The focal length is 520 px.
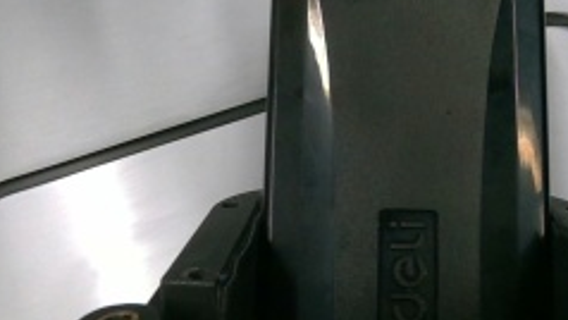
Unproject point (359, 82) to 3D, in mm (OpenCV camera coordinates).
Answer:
(12, -12, 81)

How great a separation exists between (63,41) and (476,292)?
111 mm

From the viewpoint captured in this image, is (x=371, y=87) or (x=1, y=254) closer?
(x=371, y=87)

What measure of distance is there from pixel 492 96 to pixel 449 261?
2.6cm

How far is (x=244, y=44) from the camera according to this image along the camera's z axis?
129mm

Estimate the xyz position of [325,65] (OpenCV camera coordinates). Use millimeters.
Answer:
(7, -15, 82)

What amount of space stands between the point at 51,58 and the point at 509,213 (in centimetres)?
11.0

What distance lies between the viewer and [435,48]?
80 millimetres

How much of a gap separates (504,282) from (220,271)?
0.137 feet

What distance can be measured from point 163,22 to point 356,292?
8.7cm

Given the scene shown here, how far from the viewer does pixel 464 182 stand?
77mm

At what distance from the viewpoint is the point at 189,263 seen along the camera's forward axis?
7.0 centimetres

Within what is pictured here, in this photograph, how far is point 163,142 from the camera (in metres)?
0.125

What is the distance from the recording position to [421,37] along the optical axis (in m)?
0.081

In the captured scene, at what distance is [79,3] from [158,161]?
45 millimetres

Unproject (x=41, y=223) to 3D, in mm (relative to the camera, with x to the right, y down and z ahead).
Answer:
(-54, 14, 122)

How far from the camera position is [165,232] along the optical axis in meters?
0.120

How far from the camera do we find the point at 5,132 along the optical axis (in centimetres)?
12.9

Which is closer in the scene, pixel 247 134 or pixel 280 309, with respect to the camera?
pixel 280 309

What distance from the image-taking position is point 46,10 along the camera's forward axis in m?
0.134
